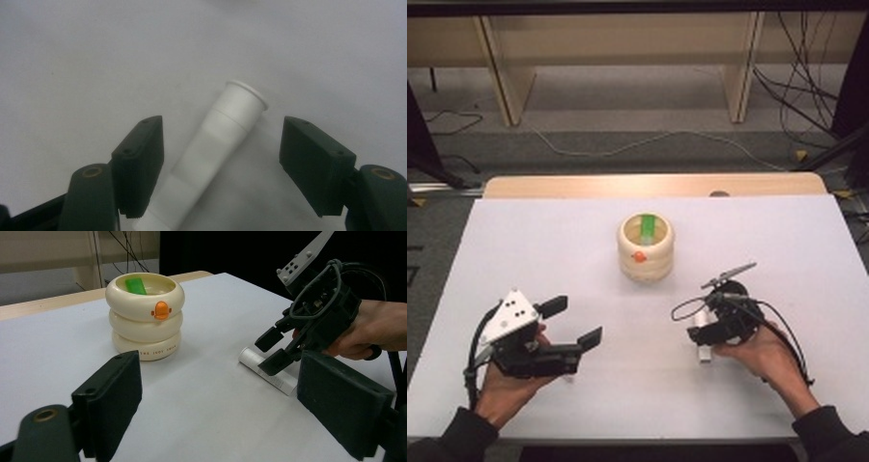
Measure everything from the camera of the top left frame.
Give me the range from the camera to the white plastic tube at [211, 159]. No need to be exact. The depth is 10 cm.
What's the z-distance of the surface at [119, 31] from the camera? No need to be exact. The camera is 15 cm from the surface at [119, 31].
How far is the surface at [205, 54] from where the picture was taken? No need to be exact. Approximately 14 cm.
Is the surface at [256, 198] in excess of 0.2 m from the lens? no
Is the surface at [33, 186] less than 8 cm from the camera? no
